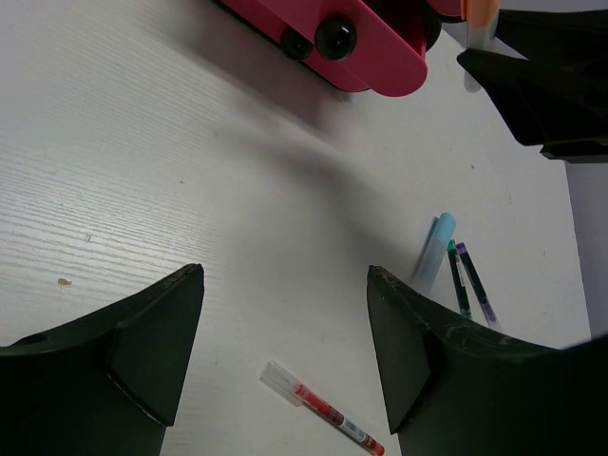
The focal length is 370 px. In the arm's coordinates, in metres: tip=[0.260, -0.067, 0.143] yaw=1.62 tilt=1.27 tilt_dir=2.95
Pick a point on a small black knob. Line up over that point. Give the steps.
Small black knob: at (336, 32)
Going straight down, the gripper lands at: (168, 303)
Offset right in the picture ≈ 0.061 m
Offset up in the picture ≈ 0.181 m
Picture right, in the arm's axes = (cos(yaw), sin(yaw)) = (cos(1.62), sin(1.62)) = (-0.049, 0.999)
Picture up, in the arm's axes = (-sin(yaw), cos(yaw)) = (-0.999, -0.049)
Move = offset right * picture right + offset up * picture up = 0.061 * (-0.049, 0.999) + 0.181 * (-0.999, -0.049) = (-0.184, 0.052) m
Goal = tip + move = (0.260, -0.067) + (-0.184, 0.052) = (0.076, -0.015) m
Distance to move = sqrt((-0.184)^2 + 0.052^2) = 0.191 m
Lined up before moving (within 0.02 m)? 0.191 >= 0.02, so no
